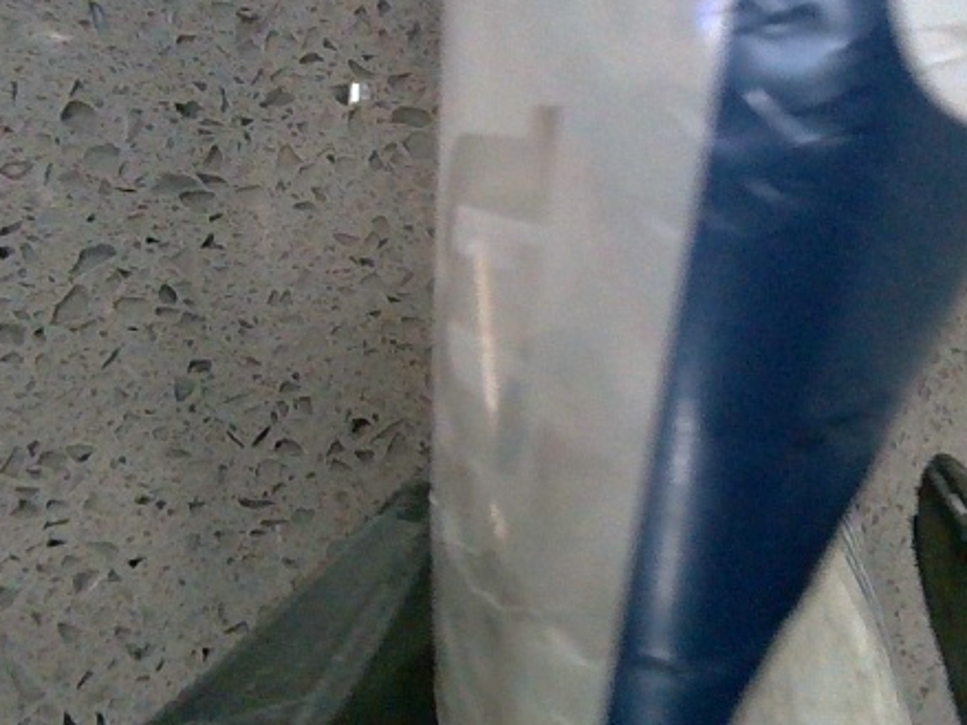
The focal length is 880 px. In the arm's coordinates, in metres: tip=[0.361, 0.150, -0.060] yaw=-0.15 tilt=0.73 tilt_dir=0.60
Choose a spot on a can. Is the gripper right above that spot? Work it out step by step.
Can: at (631, 179)
Where the gripper would land: (535, 420)
Offset right in the picture ≈ -0.022 m (measured parallel to the ground, though from here the point appears right of the landing spot)
Offset up in the picture ≈ 0.032 m
Picture right, in the arm's axes = (cos(yaw), sin(yaw)) = (cos(-0.15), sin(-0.15)) = (0.989, -0.149)
Picture up, in the arm's axes = (-sin(yaw), cos(yaw)) = (0.149, 0.989)
Move = offset right * picture right + offset up * picture up = -0.022 * (0.989, -0.149) + 0.032 * (0.149, 0.989) = (-0.017, 0.035) m
Target = tip + move = (0.361, 0.150) + (-0.017, 0.035) = (0.344, 0.185) m
Length of the move = sqrt((-0.017)^2 + 0.035^2) = 0.039 m
Lined up (within 0.02 m)? 0.039 >= 0.02, so no
